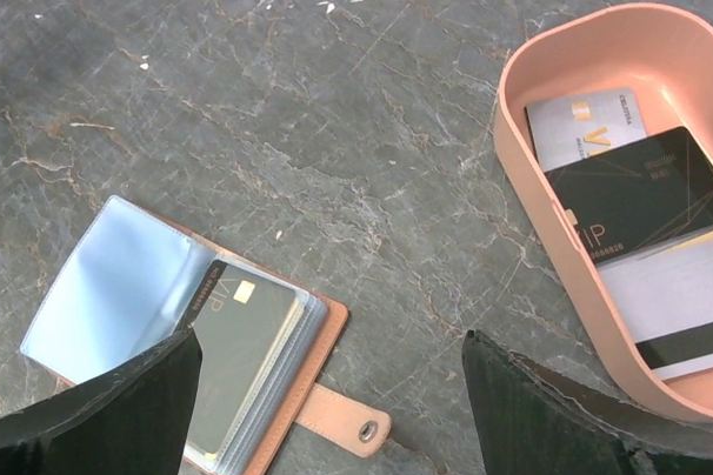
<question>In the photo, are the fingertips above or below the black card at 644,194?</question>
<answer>below</answer>
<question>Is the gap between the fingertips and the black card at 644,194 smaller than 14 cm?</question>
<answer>no</answer>
